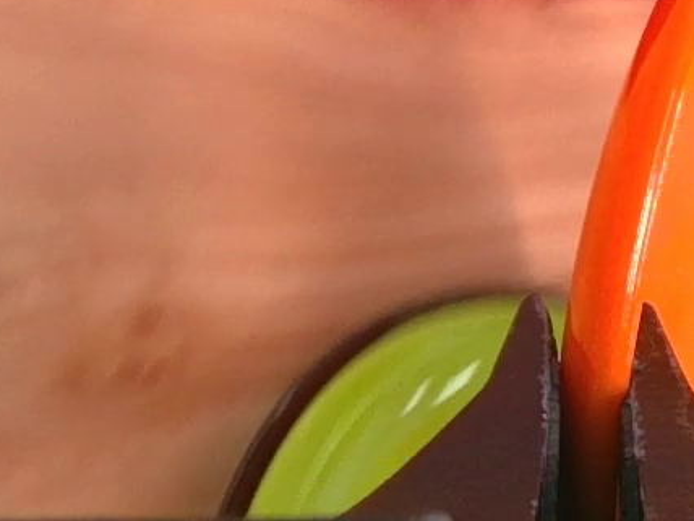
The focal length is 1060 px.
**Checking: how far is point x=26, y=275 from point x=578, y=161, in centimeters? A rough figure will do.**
16

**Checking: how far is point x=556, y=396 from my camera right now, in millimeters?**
106

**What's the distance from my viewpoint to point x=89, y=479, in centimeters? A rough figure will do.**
24

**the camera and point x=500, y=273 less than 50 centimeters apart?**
yes

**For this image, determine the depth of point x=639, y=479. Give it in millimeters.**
83

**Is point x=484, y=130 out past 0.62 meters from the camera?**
no

